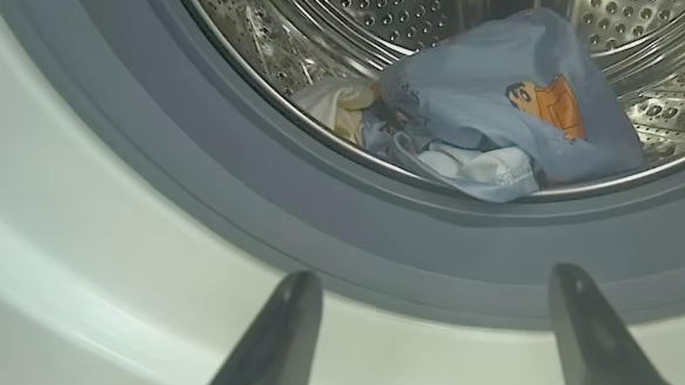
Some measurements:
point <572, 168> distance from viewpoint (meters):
0.265
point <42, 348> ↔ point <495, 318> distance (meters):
0.183
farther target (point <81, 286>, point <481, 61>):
point <481, 61>
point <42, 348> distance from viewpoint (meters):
0.253
